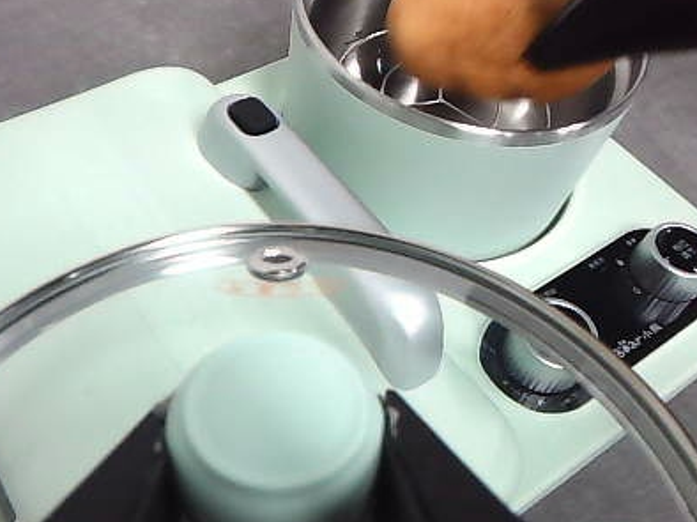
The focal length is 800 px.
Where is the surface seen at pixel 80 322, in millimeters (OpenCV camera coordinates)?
(-101, 24, 298)

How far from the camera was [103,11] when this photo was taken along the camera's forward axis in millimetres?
533

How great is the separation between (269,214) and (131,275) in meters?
0.164

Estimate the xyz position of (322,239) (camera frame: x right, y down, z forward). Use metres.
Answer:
(-0.006, -0.005, 0.191)

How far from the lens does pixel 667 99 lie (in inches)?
22.47

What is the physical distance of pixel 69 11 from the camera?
528mm

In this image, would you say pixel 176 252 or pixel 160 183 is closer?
pixel 176 252

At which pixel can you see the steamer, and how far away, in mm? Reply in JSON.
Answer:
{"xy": [457, 140], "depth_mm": 316}

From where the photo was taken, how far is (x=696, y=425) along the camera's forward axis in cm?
42.0

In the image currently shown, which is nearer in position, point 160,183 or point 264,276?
point 264,276

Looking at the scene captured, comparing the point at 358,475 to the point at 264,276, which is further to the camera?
the point at 264,276

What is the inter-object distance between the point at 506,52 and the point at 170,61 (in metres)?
0.256

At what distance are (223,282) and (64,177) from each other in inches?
3.34

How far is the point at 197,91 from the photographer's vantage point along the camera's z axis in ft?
1.256

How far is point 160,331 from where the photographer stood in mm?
301

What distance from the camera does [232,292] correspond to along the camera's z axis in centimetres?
32.2

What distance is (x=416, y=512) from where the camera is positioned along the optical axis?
8.8 cm

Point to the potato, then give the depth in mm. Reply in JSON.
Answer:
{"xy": [474, 18], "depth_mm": 341}

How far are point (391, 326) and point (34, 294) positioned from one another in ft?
0.475
